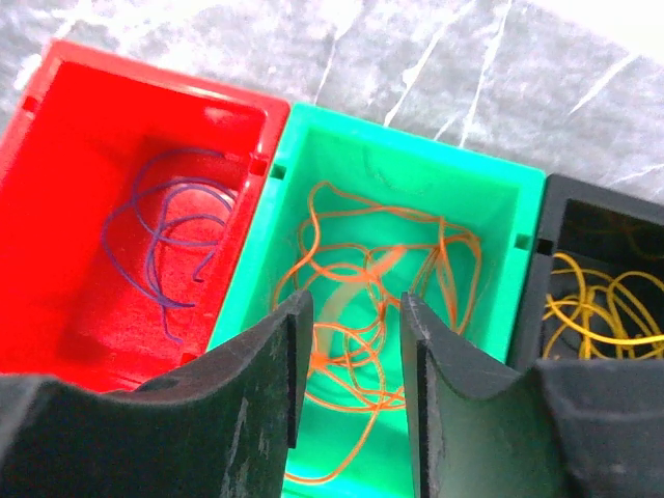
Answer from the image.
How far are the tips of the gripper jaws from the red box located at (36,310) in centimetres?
19.4 cm.
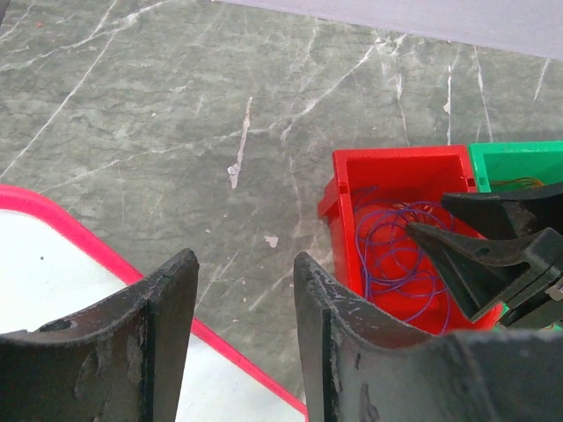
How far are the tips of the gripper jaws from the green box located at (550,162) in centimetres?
34.7 cm.
